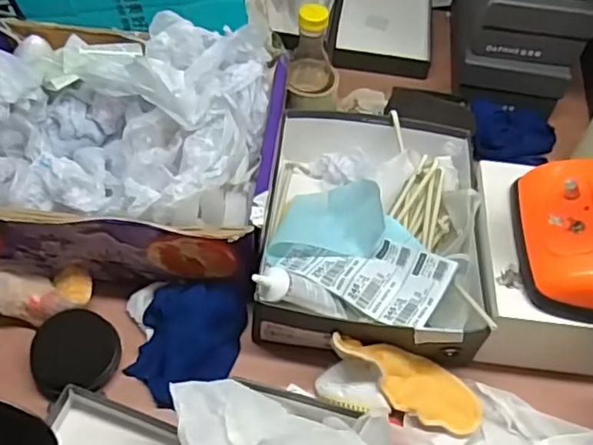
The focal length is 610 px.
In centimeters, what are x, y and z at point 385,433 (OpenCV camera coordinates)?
(8.3, 19.8, 57.3)

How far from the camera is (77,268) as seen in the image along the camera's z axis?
0.73 meters

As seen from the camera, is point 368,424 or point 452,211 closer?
point 368,424

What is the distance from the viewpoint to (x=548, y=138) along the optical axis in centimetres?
93.2

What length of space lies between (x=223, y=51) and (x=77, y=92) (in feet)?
0.67

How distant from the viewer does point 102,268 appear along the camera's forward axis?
71.7 cm

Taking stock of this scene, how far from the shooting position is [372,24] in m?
1.09

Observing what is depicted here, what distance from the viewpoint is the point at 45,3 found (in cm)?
81.4

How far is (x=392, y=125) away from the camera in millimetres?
825

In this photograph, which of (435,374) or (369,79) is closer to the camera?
(435,374)

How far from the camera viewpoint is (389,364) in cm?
66.0

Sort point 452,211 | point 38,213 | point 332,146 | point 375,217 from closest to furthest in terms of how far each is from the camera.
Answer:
point 38,213 → point 375,217 → point 452,211 → point 332,146

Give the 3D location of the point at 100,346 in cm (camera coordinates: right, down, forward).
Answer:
(-22.0, 13.9, 68.4)

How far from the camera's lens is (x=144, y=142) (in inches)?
27.81

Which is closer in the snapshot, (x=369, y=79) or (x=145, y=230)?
(x=145, y=230)

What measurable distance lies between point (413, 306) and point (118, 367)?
0.34 meters

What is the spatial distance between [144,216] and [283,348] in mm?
226

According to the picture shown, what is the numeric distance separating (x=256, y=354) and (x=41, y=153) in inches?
14.36

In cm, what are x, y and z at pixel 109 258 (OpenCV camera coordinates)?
(-21.4, 4.1, 69.9)

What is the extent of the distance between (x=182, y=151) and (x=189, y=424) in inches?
11.43

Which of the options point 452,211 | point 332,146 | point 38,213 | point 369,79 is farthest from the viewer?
point 369,79

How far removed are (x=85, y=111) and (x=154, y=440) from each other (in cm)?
40.8

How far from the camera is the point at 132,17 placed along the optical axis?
2.653 ft
